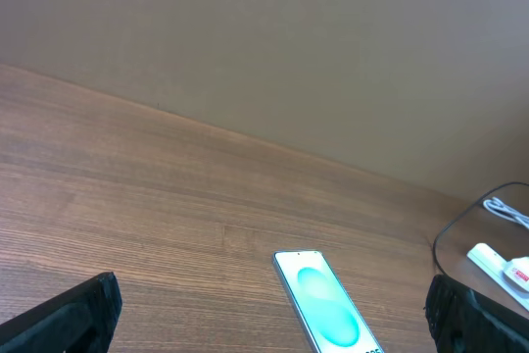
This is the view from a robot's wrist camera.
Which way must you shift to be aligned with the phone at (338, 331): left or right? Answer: Right
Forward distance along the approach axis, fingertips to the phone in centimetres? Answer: About 14.0 cm
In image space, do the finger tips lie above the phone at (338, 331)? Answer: Yes
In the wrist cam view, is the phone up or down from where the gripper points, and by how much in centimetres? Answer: Down by 19.8 cm
